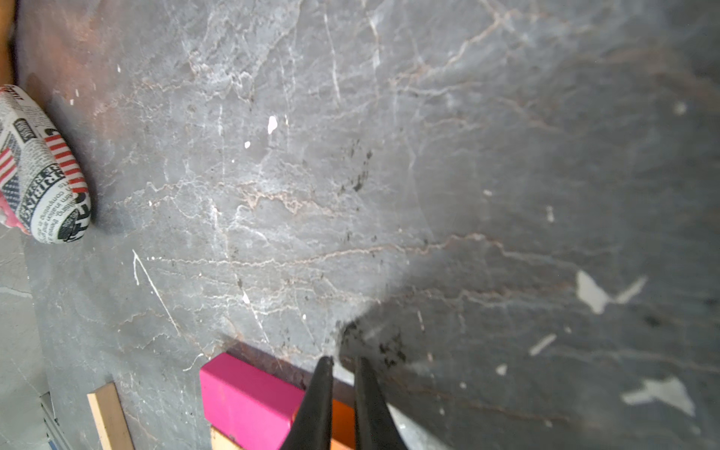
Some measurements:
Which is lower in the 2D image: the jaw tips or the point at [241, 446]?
the point at [241, 446]
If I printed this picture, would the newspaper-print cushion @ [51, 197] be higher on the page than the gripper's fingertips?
yes
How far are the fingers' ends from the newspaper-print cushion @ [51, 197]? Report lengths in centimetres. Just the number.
23.8
